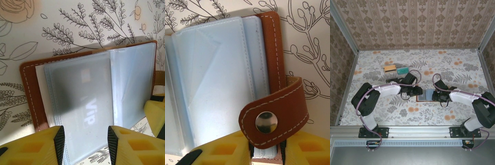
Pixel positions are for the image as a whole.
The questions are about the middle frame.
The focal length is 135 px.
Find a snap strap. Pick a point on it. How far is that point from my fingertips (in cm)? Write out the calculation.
Where the fingertips would meet: pixel (267, 133), depth ≈ 9.3 cm
Snap strap: pixel (274, 120), depth ≈ 6.0 cm
Ahead = object depth - fingertip depth = 6.0 - 9.3 = -3.3 cm
Right of the fingertips ≈ 0.2 cm
Down from the fingertips ≈ -1.9 cm
Distance = √(ahead² + right² + down²) = √((-3.3)² + 0.2² + (-1.9)²) = 3.8 cm
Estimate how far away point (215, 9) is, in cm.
9.3
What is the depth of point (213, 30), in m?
0.084
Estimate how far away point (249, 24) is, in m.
0.079
